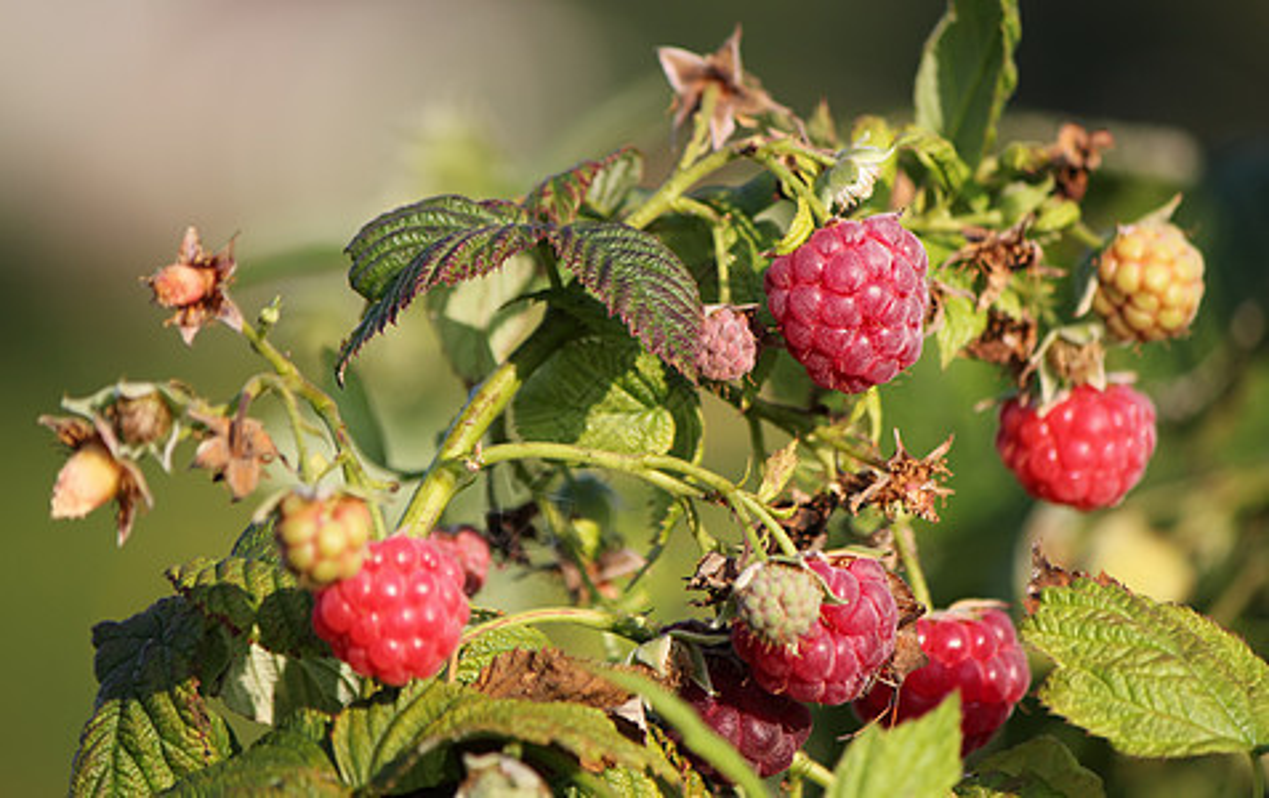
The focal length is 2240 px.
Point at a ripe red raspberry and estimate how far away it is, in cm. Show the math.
Position in the image: (852, 301)
Edge pixels: (831, 387), (873, 216)
Size in the image = √((873 − 831)² + (387 − 216)²) = 176 px
True size ≈ 1.9 cm
Distance = focal length × true size / size in the image = 2240 × 1.9 / 176 = 24.2 cm
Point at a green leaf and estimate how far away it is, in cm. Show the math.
Position in the image: (429, 256)
Edge pixels: (341, 347), (517, 206)
Size in the image = √((517 − 341)² + (347 − 206)²) = 226 px
True size ≈ 2.4 cm
Distance = focal length × true size / size in the image = 2240 × 2.4 / 226 = 23.8 cm
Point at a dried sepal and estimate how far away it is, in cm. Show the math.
Position in the image: (724, 86)
Edge pixels: (658, 51), (783, 113)
Size in the image = √((783 − 658)² + (113 − 51)²) = 140 px
True size ≈ 1.7 cm
Distance = focal length × true size / size in the image = 2240 × 1.7 / 140 = 27.2 cm
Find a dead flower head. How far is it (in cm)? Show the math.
Position in the image: (97, 474)
Edge pixels: (54, 416), (131, 530)
Size in the image = √((131 − 54)² + (530 − 416)²) = 138 px
True size ≈ 1.4 cm
Distance = focal length × true size / size in the image = 2240 × 1.4 / 138 = 22.7 cm
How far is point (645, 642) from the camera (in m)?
0.237
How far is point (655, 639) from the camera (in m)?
0.235
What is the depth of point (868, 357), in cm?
24.1
